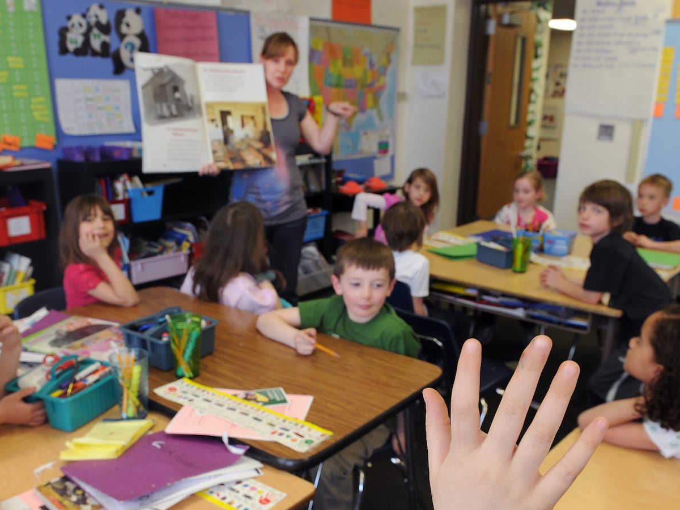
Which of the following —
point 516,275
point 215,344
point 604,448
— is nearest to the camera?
point 604,448

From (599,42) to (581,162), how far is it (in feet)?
2.95

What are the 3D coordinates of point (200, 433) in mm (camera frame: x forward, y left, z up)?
(1318, 289, -371)

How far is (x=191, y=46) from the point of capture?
3866 mm

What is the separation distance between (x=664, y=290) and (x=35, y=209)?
2.85 metres

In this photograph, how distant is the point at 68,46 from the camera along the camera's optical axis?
334 cm

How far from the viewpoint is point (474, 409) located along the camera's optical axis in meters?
0.60

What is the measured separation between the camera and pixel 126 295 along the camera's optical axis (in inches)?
85.9

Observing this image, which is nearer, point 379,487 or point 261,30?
point 379,487

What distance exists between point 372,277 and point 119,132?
241 cm

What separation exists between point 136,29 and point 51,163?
0.91 meters

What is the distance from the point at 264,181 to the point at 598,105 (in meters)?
2.91

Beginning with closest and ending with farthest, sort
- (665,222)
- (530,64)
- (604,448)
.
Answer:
(604,448) < (665,222) < (530,64)

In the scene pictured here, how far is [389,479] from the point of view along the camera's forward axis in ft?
7.14

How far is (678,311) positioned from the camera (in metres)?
1.58

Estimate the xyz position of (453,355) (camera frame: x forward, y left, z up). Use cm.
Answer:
(202, -36, -32)

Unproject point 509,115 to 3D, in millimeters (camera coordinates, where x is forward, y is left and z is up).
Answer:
(6390, -1713, 1404)

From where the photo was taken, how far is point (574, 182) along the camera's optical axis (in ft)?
16.6

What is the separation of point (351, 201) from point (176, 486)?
385 centimetres

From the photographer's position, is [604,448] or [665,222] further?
[665,222]

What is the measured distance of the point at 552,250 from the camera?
10.6 ft

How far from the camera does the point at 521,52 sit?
6.35m

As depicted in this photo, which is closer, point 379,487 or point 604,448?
point 604,448
